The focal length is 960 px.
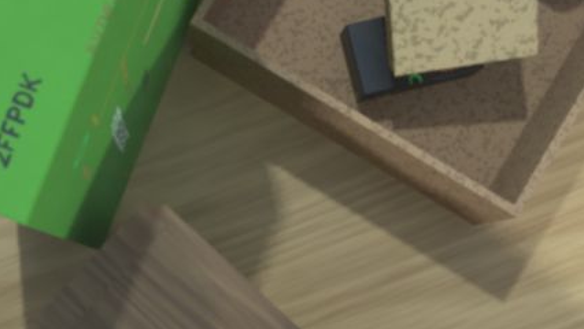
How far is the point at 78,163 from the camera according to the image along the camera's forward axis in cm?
35.7

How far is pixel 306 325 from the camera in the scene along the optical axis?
57.4 cm

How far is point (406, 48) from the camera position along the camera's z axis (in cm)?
54.4

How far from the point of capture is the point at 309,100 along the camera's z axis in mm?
529

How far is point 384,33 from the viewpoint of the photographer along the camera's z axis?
1.876 ft
